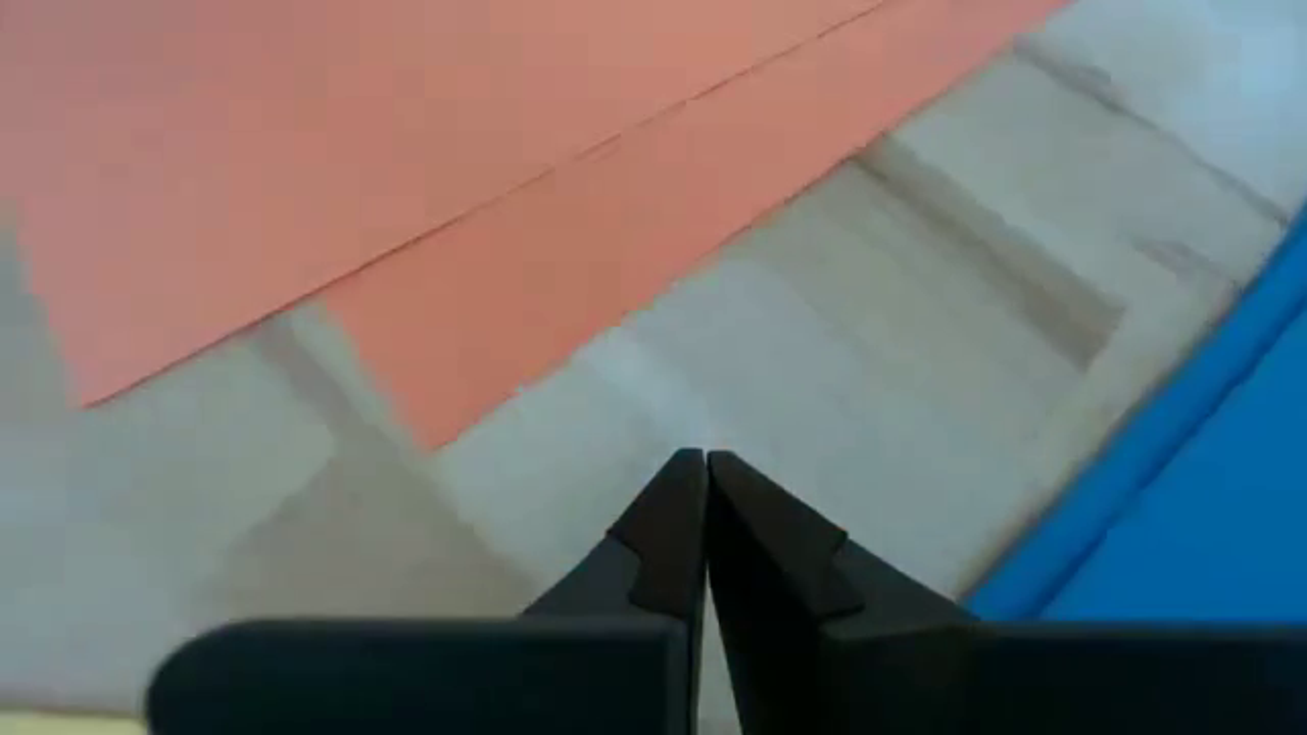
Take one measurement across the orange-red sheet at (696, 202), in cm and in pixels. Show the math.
Physical size ≈ 16.7 cm
Edge pixels: (375, 371), (1008, 39)
Size in the image = √((1008 − 375)² + (371 − 39)²) = 715 px
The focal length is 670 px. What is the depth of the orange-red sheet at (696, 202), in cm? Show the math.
Distance from the camera = focal length × physical size ÷ size in the image = 670 × 16.7 ÷ 715 = 15.6 cm
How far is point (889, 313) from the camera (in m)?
0.141
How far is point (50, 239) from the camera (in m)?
0.151
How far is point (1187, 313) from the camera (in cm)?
14.0
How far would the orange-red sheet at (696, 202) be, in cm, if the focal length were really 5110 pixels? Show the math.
Distance from the camera = focal length × physical size ÷ size in the image = 5110 × 16.7 ÷ 715 = 119.4 cm
